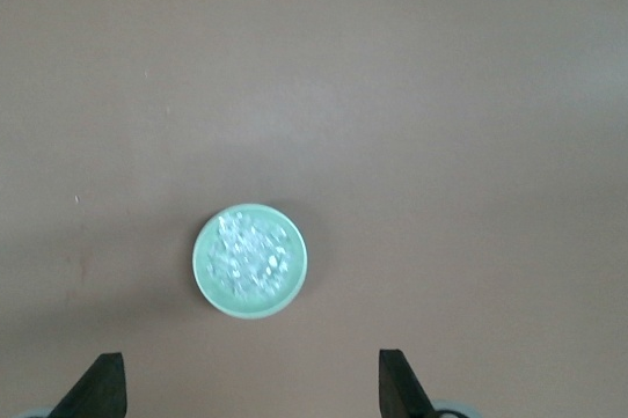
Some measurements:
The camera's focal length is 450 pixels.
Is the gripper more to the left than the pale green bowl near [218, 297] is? no
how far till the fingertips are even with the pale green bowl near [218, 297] Roughly 37.7 cm.
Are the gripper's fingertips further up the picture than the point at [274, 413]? Yes.
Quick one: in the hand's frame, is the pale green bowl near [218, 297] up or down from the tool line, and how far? Down by 10.7 cm.
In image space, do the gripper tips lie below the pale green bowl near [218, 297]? Yes.
